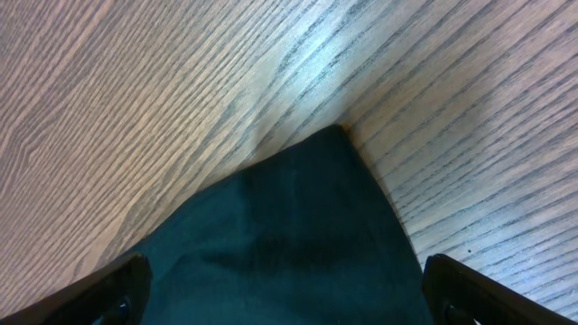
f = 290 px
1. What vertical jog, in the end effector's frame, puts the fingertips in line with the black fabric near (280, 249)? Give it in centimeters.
Down: 6 cm.
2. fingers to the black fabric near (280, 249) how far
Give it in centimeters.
9 cm.
